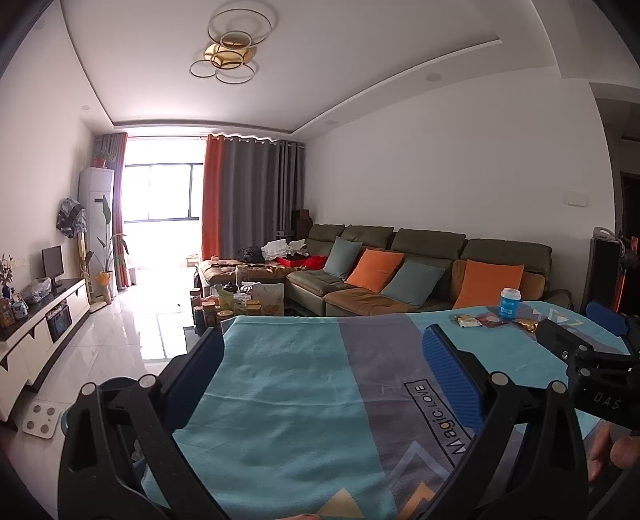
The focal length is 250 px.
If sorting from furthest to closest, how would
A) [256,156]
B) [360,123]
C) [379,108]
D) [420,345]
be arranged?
[256,156]
[360,123]
[379,108]
[420,345]

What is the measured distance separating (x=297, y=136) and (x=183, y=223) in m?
2.42

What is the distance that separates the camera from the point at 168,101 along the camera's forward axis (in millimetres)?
2049

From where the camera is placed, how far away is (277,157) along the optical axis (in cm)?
388.0

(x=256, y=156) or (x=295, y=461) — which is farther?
(x=256, y=156)

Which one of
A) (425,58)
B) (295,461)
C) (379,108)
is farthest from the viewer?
(379,108)

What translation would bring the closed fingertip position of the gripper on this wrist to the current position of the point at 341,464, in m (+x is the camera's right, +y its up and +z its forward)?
(0.017, -0.158, 0.040)

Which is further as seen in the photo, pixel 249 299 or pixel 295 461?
pixel 249 299

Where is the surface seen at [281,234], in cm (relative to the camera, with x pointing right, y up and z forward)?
(-67.1, 39.2, 390.6)

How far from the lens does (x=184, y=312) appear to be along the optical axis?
2345 millimetres

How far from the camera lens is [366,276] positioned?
209.9 centimetres

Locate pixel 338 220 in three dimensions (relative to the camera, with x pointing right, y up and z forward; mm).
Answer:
(204, 528, 3359)

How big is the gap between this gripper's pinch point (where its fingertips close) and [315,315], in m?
2.05

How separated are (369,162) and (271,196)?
179.7cm

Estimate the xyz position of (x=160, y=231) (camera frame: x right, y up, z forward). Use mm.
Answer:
(-2735, 458, 3476)

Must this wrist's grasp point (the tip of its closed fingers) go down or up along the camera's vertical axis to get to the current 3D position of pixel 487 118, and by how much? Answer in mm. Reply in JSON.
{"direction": "up", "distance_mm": 1228}

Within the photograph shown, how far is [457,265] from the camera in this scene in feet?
5.24

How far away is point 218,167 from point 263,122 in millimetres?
975

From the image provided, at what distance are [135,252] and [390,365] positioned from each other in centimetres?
435.8

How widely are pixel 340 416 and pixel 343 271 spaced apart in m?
2.15

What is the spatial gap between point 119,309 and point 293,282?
2149 mm

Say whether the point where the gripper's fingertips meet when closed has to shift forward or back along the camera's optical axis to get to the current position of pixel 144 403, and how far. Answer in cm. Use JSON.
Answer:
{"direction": "back", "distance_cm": 8.2}

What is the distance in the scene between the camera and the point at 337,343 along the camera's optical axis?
427mm

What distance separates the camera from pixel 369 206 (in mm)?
2846

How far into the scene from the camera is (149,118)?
7.668ft

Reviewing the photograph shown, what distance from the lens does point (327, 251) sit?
2885 mm

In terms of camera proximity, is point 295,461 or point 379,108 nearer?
point 295,461
